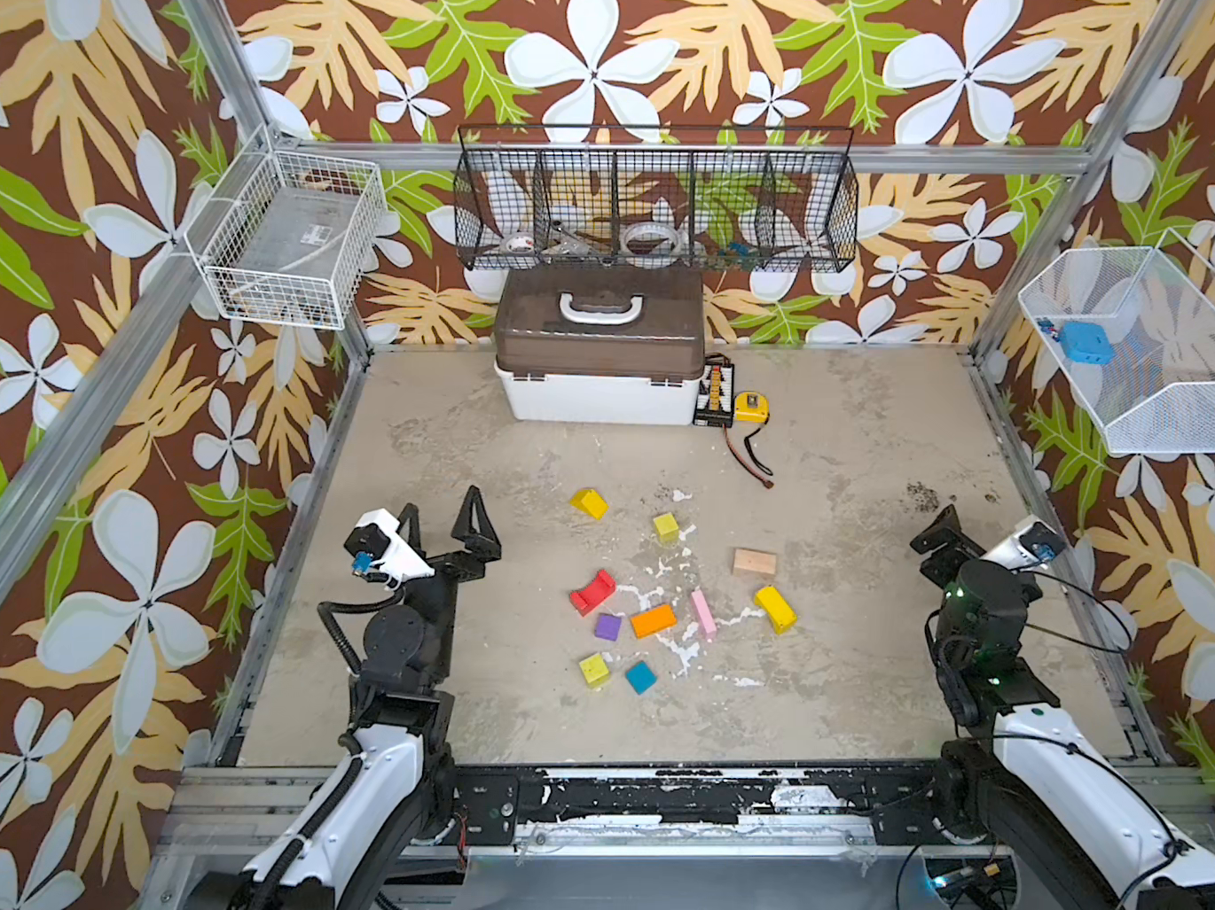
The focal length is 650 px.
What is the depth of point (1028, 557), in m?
0.700
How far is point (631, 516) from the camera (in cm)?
100.5
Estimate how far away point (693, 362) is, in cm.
99.3
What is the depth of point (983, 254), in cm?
111.7
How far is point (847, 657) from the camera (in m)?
0.858
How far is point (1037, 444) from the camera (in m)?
1.111
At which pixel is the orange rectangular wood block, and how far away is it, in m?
(648, 623), 0.896 m
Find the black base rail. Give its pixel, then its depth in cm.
(885, 805), 75.9 cm
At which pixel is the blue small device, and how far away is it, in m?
(1090, 342), 0.877 m
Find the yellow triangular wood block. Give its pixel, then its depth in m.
(587, 499), 1.004 m
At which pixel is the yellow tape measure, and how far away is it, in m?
(754, 408), 1.110 m
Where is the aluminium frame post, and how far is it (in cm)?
(1119, 130), 90.5 cm
